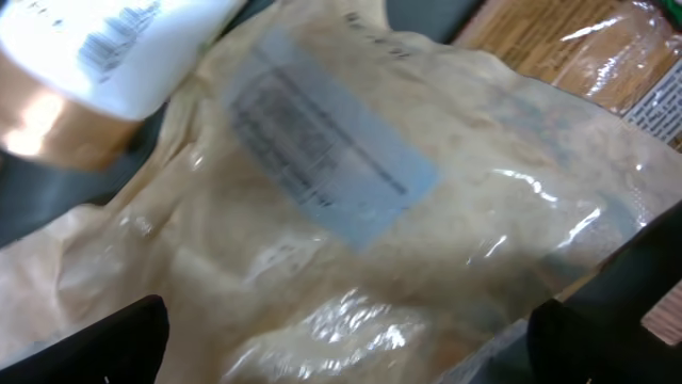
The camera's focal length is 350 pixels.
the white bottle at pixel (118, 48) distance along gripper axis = 4 cm
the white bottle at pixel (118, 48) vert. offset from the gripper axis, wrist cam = 7 cm up
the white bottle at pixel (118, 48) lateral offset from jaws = 7 cm to the left
